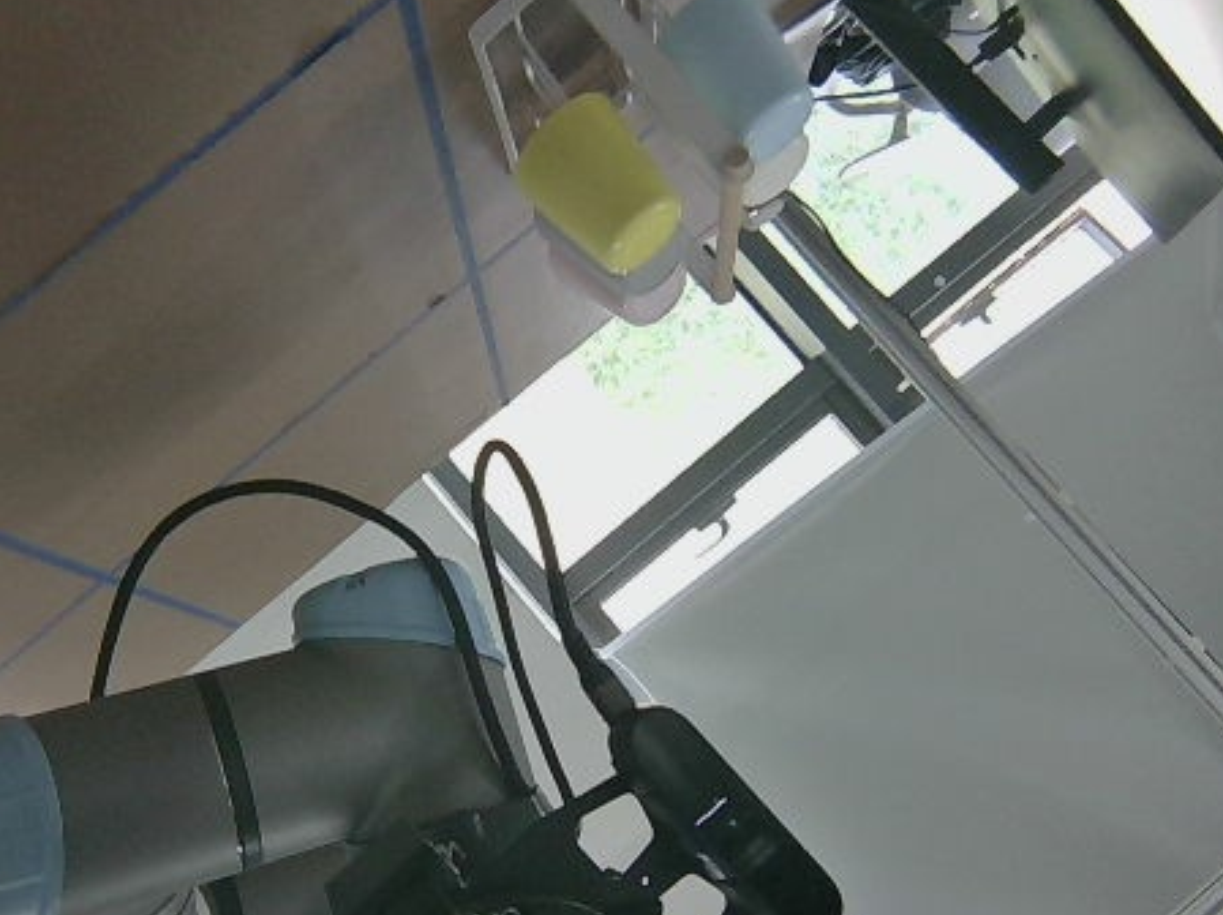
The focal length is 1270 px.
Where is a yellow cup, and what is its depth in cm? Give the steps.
Location: (589, 175)
Edge pixels: (546, 118), (650, 257)
Span in pixels = sqrt((650 - 546)^2 + (257 - 118)^2) = 174 px
Physical span: about 10.1 cm
Distance from the camera = focal length * physical span / span in pixels = 1270 * 10.1 / 174 = 73.7 cm
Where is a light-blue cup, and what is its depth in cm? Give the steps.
Location: (723, 39)
Edge pixels: (706, 99), (782, 38)
Span in pixels = sqrt((782 - 706)^2 + (99 - 38)^2) = 97 px
Physical span: about 5.7 cm
Distance from the camera = focal length * physical span / span in pixels = 1270 * 5.7 / 97 = 74.6 cm
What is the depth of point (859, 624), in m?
2.620
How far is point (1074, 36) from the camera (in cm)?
101.7
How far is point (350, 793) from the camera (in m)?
0.511
